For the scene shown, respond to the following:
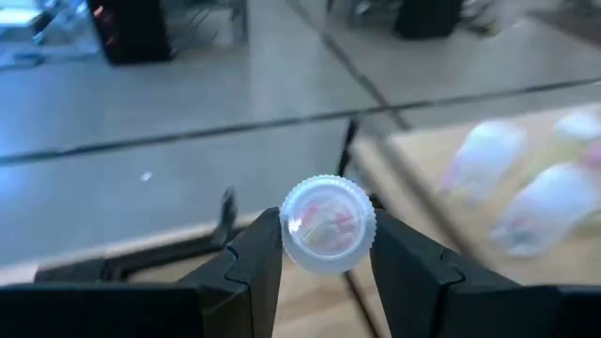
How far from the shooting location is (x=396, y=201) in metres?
0.238

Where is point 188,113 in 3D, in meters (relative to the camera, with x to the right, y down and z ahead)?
(-0.697, -0.358, 1.846)

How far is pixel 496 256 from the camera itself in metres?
0.212

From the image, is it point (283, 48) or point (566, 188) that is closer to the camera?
point (566, 188)

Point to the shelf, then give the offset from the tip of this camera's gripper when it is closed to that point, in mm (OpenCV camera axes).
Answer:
(441, 202), offset (101, 5, 133)

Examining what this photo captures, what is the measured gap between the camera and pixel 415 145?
290 mm

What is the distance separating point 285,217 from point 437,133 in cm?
24.7

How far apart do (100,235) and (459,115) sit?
215.6cm

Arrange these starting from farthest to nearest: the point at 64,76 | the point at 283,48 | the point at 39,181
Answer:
the point at 283,48 > the point at 64,76 > the point at 39,181

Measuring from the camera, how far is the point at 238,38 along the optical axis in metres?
2.628

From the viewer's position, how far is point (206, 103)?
192.4 cm

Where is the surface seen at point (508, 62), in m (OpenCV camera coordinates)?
(1.862, -0.991, 2.723)

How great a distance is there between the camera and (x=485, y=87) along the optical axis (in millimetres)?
2349

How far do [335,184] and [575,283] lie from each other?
0.677ft

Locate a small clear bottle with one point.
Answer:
(328,225)

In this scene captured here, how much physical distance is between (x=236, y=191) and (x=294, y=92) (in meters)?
0.947

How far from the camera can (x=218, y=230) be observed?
13.54 inches

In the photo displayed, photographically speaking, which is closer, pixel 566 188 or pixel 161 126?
pixel 566 188

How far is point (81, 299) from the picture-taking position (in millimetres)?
34
